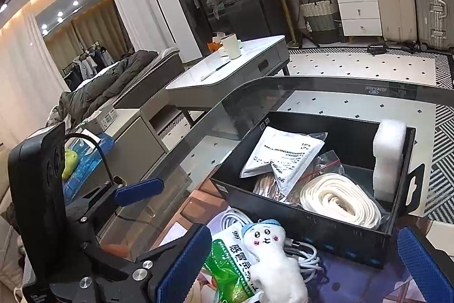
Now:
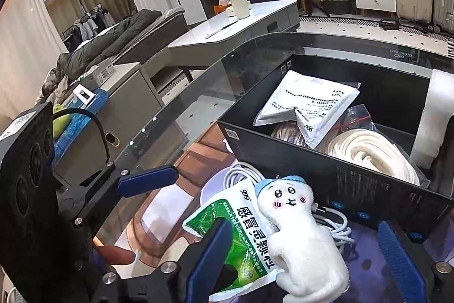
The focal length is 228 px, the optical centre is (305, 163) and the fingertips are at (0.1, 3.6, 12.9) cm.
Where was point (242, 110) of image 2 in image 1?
[230, 164]
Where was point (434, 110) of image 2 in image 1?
[382, 156]
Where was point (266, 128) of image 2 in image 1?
[250, 179]
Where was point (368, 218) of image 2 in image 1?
[334, 249]
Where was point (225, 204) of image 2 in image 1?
[220, 243]
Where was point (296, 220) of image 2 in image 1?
[270, 253]
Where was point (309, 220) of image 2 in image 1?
[279, 254]
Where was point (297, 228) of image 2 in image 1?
[270, 260]
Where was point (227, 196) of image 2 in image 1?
[222, 236]
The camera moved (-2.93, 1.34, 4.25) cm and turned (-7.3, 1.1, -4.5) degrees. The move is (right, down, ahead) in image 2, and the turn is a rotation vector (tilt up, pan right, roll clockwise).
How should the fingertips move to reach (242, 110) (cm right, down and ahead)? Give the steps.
Match in image 1: (230, 164)
Lens distortion: too large to triangulate
Depth: about 18.6 cm
Right of the camera: about -5.4 cm
Down from the camera: about -4.5 cm
From the fingertips = (right, down, depth) - fingertips = (-5.4, -4.5, 18.6) - (0.1, 3.6, 12.9) = (-5.5, -8.1, 5.7) cm
Between the fingers? no
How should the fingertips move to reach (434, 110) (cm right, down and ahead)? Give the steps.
Match in image 1: (382, 156)
Lens distortion: too large to triangulate
Depth: about 14.3 cm
Right of the camera: about 9.3 cm
Down from the camera: about -3.8 cm
From the fingertips = (right, down, depth) - fingertips = (9.3, -3.8, 14.3) - (0.1, 3.6, 12.9) = (9.2, -7.4, 1.4) cm
Between the fingers? no
